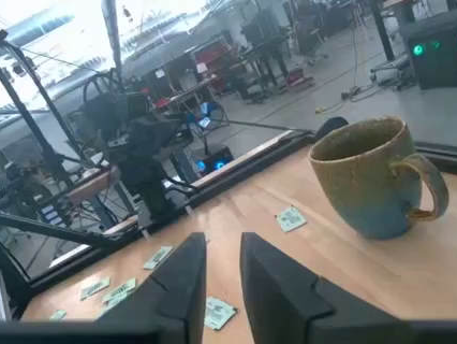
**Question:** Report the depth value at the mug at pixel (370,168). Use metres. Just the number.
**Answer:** 0.334

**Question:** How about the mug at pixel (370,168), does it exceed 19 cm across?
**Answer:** no

